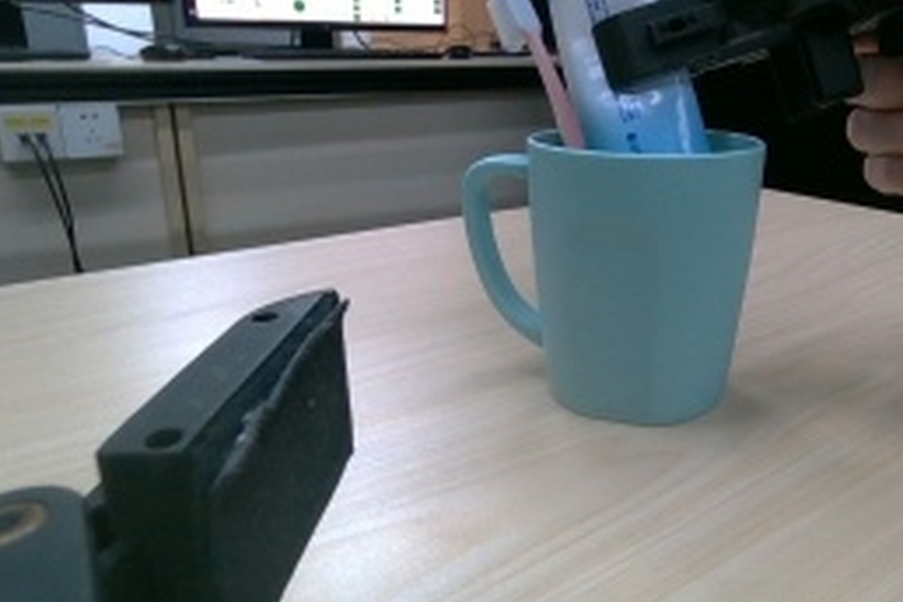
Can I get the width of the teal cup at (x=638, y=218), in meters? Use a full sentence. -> For the teal cup at (x=638, y=218), the width is 0.11 m.
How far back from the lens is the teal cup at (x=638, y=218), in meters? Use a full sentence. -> The distance from the camera to the teal cup at (x=638, y=218) is 0.25 m.
